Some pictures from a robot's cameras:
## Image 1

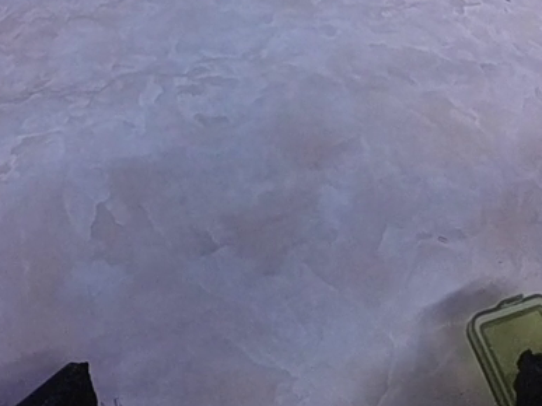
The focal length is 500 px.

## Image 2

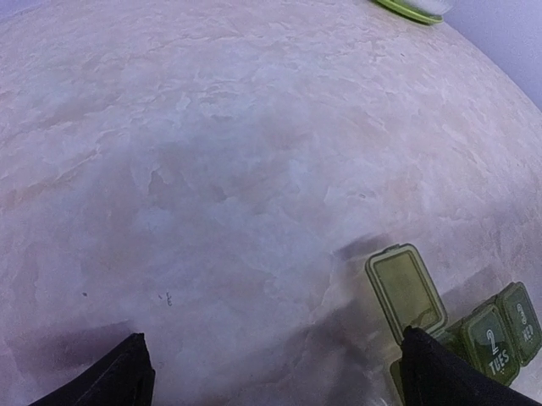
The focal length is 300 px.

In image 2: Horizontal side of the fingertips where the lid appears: right
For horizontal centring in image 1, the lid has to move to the left.
